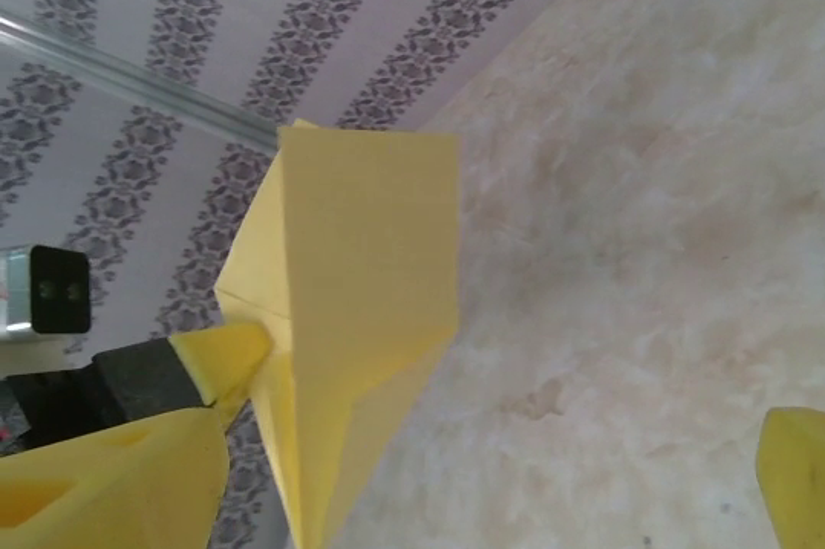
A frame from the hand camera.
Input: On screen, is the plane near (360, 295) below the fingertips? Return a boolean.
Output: False
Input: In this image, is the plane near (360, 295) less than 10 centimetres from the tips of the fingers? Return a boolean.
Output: False
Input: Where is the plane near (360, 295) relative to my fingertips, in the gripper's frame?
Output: 4.9 centimetres left; 5.5 centimetres down; 12.1 centimetres forward
